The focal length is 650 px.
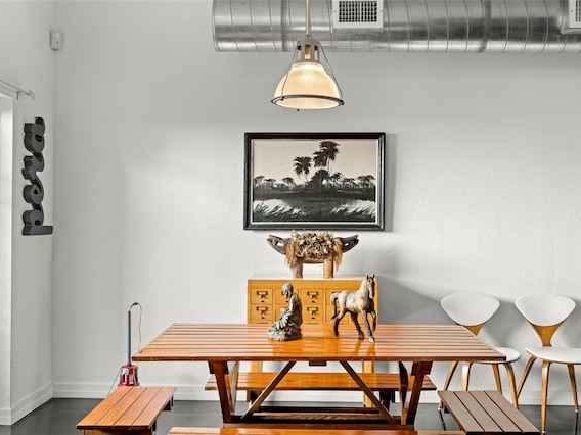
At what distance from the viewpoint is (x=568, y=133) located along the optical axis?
4706 millimetres

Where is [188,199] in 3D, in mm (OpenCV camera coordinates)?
(-765, -135, 4870)

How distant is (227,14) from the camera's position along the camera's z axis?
169 inches

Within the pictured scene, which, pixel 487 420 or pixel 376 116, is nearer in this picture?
pixel 487 420

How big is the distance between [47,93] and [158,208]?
1166 mm

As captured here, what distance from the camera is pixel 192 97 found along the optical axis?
4869 millimetres

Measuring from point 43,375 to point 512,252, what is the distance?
3566mm

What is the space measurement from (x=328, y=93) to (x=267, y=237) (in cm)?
195

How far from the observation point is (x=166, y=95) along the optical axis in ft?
16.0

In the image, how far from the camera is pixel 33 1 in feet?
15.0

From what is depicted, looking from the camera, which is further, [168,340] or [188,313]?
[188,313]

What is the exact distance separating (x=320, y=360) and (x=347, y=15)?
242cm

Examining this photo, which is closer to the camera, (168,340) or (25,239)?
(168,340)

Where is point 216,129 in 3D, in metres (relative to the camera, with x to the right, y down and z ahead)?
(-0.56, -0.66, 4.86)

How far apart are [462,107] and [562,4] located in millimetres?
952

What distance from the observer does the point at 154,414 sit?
2.97 metres

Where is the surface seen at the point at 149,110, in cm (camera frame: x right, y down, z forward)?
(-106, -81, 489)

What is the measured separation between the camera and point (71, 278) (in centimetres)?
491

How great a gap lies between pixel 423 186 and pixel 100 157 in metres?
2.44

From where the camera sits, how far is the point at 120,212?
4.90m

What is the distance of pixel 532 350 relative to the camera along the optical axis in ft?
14.3
